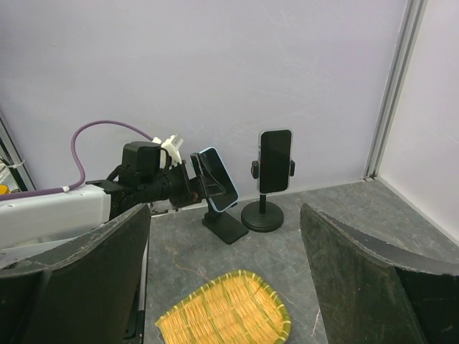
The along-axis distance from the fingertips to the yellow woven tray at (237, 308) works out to 6.4 centimeters.
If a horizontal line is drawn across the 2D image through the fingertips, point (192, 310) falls below it.
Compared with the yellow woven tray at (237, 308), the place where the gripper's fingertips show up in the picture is higher.
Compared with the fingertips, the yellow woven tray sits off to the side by 1.9 centimeters right.
